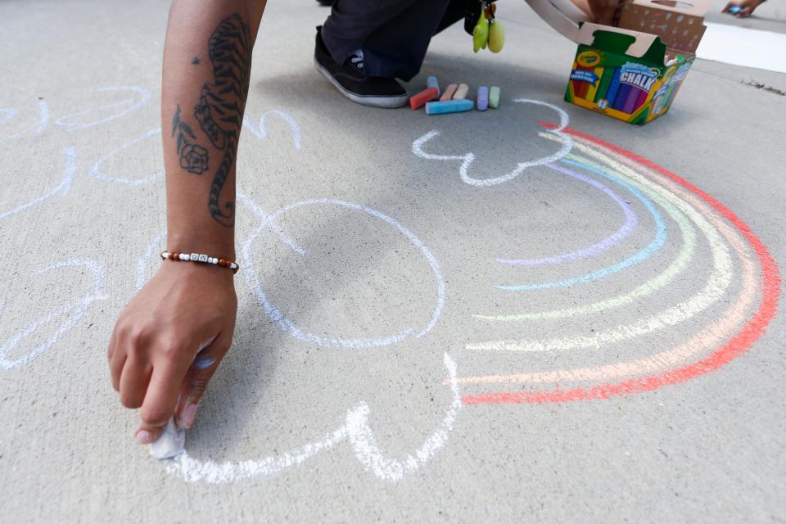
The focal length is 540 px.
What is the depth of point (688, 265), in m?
0.671
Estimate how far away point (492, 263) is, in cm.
66.9
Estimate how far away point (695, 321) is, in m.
0.597
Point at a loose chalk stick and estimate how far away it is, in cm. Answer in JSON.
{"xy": [449, 106], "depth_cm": 102.2}
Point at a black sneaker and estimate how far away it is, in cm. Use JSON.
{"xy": [358, 79], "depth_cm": 105.5}
